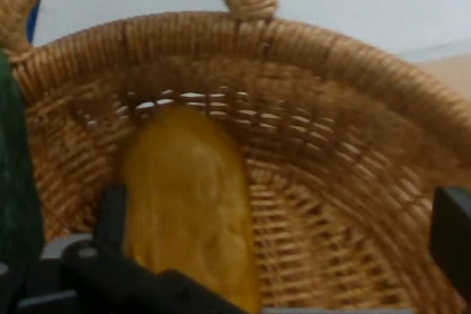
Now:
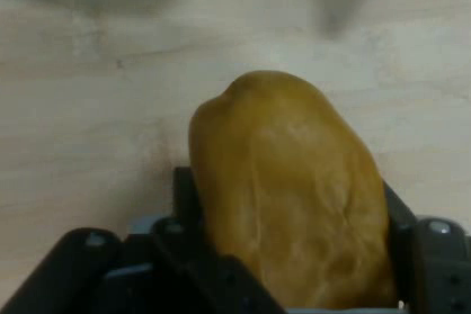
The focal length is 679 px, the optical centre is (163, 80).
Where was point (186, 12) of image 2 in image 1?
out of view
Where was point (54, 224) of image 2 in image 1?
out of view
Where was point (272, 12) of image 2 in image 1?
out of view
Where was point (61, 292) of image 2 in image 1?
on the gripper
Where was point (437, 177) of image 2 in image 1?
out of view
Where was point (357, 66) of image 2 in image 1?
out of view
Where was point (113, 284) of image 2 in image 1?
moved
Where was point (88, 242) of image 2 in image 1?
on the gripper
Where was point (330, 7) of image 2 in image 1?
out of view
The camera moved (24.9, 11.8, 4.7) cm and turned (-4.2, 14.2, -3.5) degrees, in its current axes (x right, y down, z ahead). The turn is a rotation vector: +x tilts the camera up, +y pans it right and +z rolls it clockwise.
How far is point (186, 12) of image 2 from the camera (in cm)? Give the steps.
Match in image 1: out of view, so can't triangulate
Estimated depth: about 25.3 cm
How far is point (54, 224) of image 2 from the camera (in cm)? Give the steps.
Match in image 1: out of view, so can't triangulate
Estimated depth: about 23.1 cm
